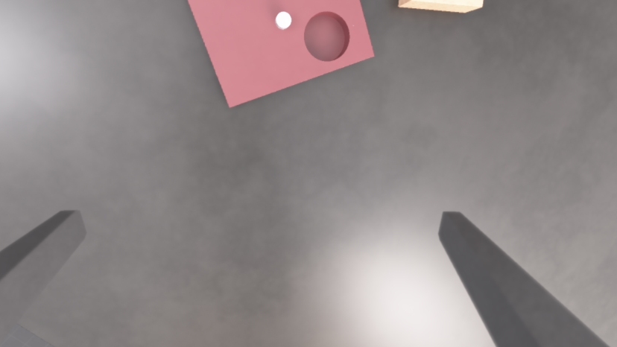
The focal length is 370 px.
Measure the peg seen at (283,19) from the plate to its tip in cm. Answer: 1 centimeter
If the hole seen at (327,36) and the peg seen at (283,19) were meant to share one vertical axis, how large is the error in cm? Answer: 4 centimeters
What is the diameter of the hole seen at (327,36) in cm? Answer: 4 centimeters
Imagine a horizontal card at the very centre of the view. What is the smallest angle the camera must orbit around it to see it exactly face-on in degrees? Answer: 17 deg
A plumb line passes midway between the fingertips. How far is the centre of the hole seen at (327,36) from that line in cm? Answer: 12 centimeters
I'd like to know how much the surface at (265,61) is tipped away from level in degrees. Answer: 0 deg
